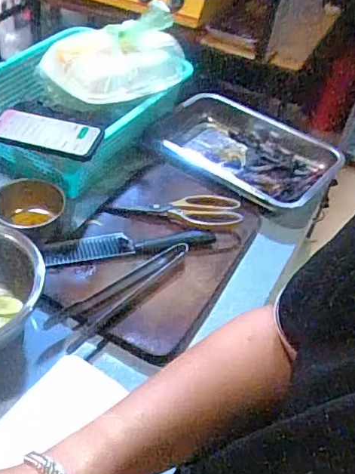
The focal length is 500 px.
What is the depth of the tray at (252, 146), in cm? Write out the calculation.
Opposite edges: (168, 115), (325, 189)
True size ≈ 31.9 cm
Size in pixels = sqrt((325 - 168)^2 + (189 - 115)^2) = 174 px
Depth = focal length * true size / size in pixels = 500 * 31.9 / 174 = 91.7 cm
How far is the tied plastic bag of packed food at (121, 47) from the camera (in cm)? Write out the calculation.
Opposite edges: (38, 74), (173, 20)
True size ≈ 24.8 cm
Size in pixels = sqrt((173 - 38)^2 + (74 - 20)^2) = 145 px
Depth = focal length * true size / size in pixels = 500 * 24.8 / 145 = 85.5 cm
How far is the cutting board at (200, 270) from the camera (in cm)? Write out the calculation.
Opposite edges: (207, 180), (110, 341)
True size ≈ 27.5 cm
Size in pixels = sqrt((207 - 110)^2 + (341 - 180)^2) = 188 px
Depth = focal length * true size / size in pixels = 500 * 27.5 / 188 = 73.1 cm
